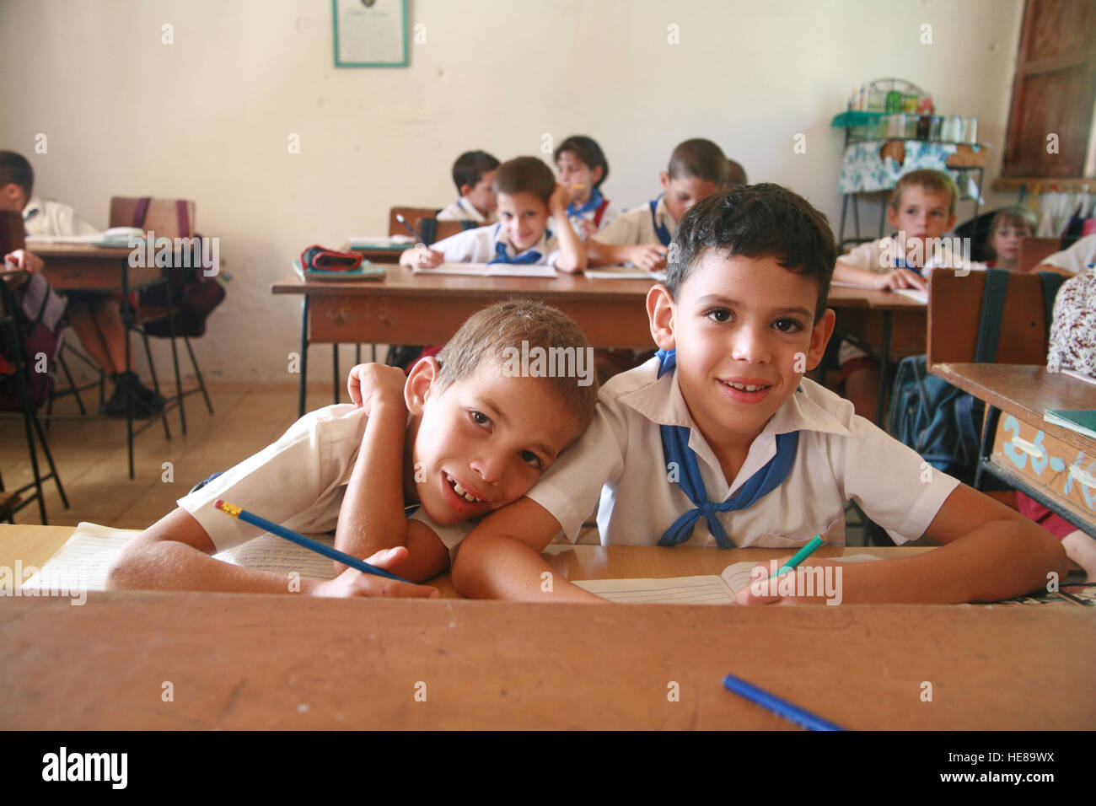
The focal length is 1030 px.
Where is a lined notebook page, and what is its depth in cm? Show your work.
Position in the image: (110, 545)
Edges: (24, 583), (327, 558)
Apparent size = √((327 - 24)² + (583 - 558)²) = 304 px
Physical size ≈ 30.0 cm
Depth = focal length · physical size / apparent size = 1030 · 30.0 / 304 = 101.6 cm
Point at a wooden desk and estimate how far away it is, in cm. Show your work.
Position in the image: (573, 295)
Edges: (271, 287), (924, 317)
Apparent size = √((924 - 271)² + (317 - 287)²) = 654 px
Physical size ≈ 134.1 cm
Depth = focal length · physical size / apparent size = 1030 · 134.1 / 654 = 211.2 cm
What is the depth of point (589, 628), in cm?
73.3
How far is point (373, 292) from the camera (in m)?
2.050
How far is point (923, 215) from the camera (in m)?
2.579
